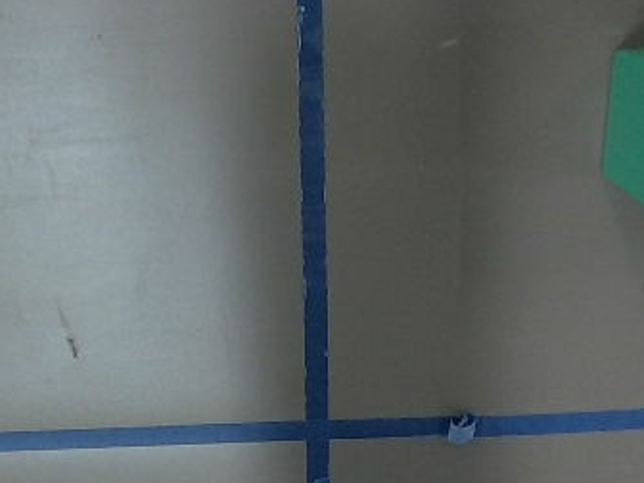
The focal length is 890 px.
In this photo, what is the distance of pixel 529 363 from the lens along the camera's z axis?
391mm

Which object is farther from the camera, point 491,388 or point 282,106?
point 491,388

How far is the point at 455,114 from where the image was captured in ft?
1.14

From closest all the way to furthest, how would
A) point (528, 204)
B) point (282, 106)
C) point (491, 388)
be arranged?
point (282, 106) < point (528, 204) < point (491, 388)

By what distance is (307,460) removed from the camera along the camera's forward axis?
1.309ft

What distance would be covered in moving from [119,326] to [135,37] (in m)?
0.12

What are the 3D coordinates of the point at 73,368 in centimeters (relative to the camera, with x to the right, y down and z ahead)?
(-10.6, 5.5, 37.4)

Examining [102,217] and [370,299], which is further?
[370,299]

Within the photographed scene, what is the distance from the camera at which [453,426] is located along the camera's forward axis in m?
0.40

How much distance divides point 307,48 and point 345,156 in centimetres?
4.5

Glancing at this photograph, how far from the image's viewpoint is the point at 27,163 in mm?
340

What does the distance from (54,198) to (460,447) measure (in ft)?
0.68

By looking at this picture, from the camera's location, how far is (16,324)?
364mm

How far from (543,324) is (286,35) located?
0.531ft

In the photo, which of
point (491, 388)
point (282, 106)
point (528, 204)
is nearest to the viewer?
point (282, 106)

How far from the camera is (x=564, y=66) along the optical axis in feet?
1.13

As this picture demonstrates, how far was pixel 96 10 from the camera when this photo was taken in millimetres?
321

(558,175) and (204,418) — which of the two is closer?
(558,175)

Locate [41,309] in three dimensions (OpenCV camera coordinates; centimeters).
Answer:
(-11.7, 2.9, 36.2)

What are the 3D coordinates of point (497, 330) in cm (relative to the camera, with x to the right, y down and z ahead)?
(7.2, 3.7, 38.4)

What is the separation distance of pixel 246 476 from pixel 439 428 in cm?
8.8

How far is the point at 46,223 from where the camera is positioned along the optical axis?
1.145ft

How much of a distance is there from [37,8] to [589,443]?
0.29 metres
